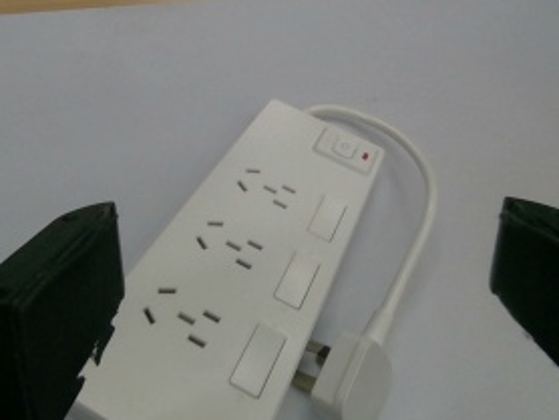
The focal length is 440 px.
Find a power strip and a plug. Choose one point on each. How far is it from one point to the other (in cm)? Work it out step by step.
Power strip: pixel (258, 256), depth ≈ 21.7 cm
Plug: pixel (352, 380), depth ≈ 17.5 cm
Offset in the image plane ≈ 5.9 cm
Depth offset = 21.7 - 17.5 = 4.2 cm
Total distance = sqrt(offset in the image plane^2 + depth offset^2) = sqrt(5.9^2 + 4.2^2) = 7.2 cm
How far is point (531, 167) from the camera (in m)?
0.344
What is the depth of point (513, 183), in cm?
32.7
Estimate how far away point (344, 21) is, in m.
0.436
